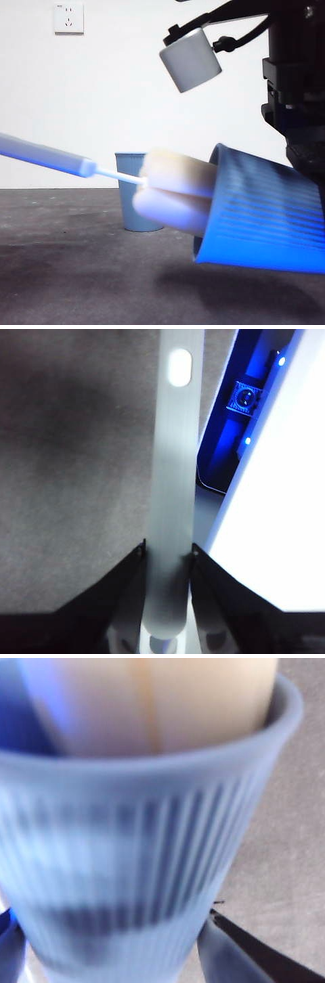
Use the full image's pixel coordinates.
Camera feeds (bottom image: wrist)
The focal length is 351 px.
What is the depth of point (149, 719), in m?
0.10
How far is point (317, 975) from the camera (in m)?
0.09
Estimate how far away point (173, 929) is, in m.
0.10
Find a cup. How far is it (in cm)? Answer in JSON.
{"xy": [115, 870], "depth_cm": 7.7}
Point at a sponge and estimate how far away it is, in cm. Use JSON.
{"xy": [170, 701], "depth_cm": 9.7}
